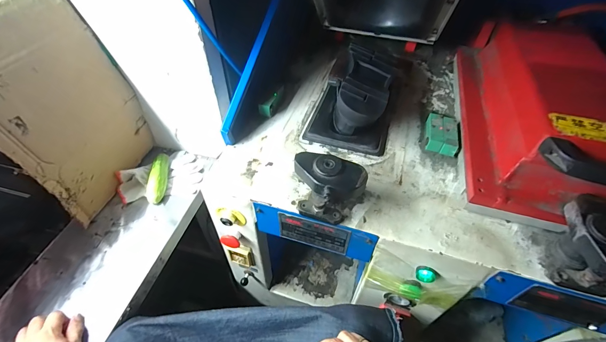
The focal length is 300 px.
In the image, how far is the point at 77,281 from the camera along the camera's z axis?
0.56 meters

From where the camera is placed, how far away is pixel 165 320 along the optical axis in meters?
0.49

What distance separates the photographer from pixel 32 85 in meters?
0.49

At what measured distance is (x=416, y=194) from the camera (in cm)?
49.4

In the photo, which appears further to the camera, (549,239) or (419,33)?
(419,33)

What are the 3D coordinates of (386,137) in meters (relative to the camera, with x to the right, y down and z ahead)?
(0.165, -0.067, 0.585)

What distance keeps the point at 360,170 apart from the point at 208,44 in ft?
1.22

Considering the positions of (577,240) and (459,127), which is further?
(459,127)

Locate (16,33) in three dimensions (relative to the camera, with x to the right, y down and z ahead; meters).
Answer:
(-0.452, -0.217, 0.468)

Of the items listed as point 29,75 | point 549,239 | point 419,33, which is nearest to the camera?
point 549,239

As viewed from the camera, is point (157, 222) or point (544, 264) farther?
point (157, 222)

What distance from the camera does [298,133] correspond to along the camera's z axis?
0.59 metres

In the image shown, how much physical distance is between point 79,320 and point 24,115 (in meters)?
0.35

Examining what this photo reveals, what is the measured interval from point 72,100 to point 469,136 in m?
0.74

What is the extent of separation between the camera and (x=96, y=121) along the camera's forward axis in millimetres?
609

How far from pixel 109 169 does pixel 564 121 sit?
0.83 metres

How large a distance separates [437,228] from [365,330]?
19.8 cm

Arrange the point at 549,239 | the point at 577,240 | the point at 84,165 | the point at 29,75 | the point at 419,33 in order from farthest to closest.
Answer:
the point at 419,33 → the point at 84,165 → the point at 29,75 → the point at 549,239 → the point at 577,240

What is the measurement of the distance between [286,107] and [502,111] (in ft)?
1.35

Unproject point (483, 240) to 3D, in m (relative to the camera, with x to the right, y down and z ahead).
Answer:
(0.268, 0.103, 0.438)

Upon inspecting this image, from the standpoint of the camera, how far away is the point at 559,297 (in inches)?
16.30

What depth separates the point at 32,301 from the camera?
1.741 feet

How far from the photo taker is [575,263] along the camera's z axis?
0.40m
